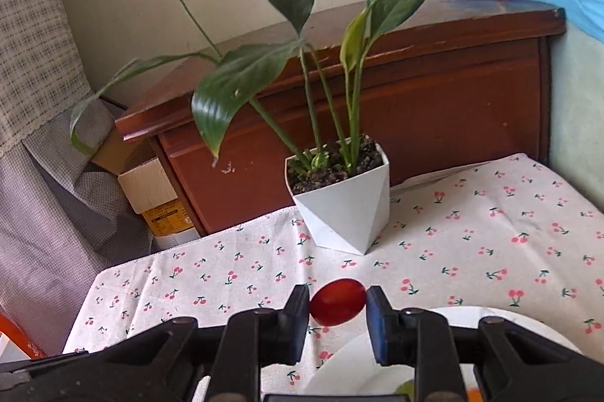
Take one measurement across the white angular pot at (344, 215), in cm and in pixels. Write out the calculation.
Actual span: about 8.3 cm
Edge pixels: (298, 210), (389, 196)
Apparent span = sqrt((389 - 298)^2 + (210 - 196)^2) = 92 px
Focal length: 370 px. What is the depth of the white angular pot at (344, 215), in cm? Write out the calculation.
Distance = focal length * actual span / apparent span = 370 * 8.3 / 92 = 33.4 cm
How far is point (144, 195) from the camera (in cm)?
52.4
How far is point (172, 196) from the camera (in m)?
0.530
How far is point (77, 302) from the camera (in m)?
0.497
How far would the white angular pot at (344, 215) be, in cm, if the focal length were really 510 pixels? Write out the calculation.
Distance = focal length * actual span / apparent span = 510 * 8.3 / 92 = 46.0 cm
